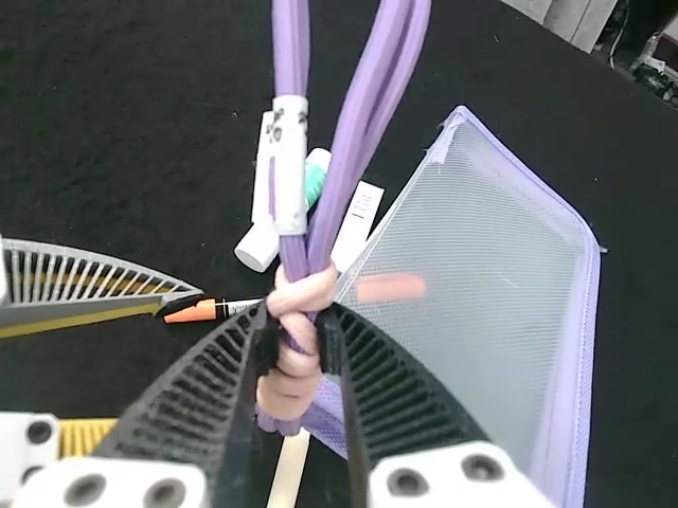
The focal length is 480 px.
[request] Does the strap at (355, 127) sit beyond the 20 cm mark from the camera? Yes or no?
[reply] no
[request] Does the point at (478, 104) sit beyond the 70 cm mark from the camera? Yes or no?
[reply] no
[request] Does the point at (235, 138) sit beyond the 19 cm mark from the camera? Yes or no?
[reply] yes
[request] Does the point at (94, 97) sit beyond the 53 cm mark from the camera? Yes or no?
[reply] no
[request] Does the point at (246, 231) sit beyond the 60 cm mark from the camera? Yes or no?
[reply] no
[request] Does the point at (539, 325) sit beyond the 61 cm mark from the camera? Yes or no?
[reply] no
